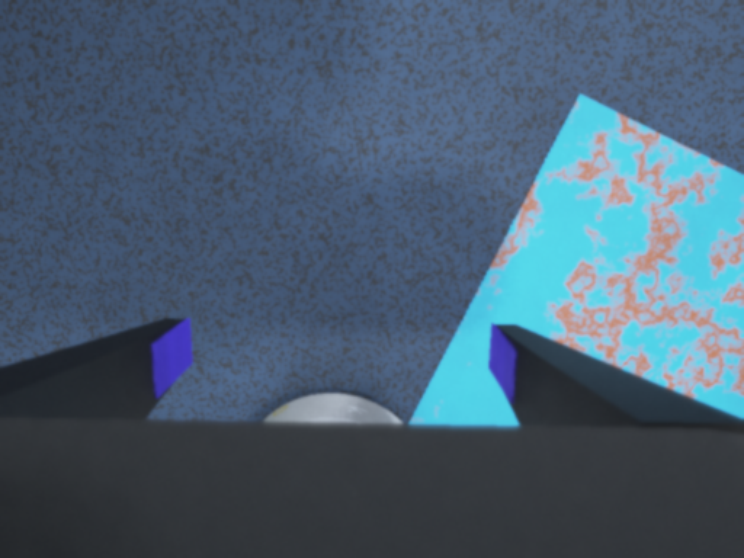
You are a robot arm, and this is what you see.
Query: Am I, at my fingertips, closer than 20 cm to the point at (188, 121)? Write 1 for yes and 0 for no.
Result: 1
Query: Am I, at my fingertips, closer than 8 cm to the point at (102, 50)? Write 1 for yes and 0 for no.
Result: 0
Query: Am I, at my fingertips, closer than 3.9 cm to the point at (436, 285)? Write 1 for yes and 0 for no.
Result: 0
